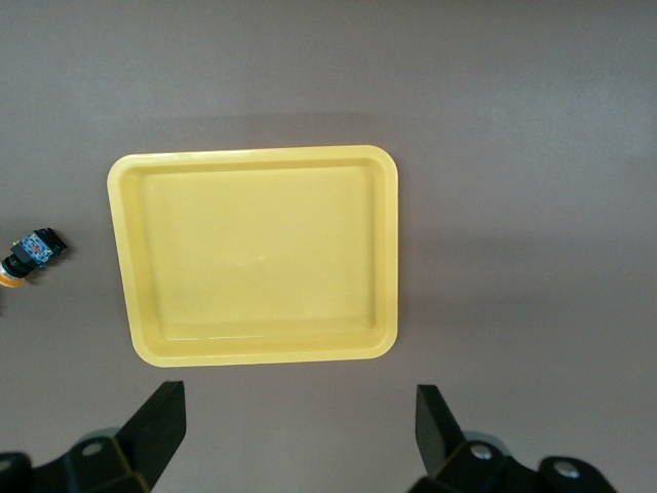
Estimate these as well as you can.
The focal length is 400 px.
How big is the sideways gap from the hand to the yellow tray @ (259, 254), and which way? Maybe 7.7 centimetres to the left.
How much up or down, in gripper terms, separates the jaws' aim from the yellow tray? Shift 1.2 centimetres up to line up.
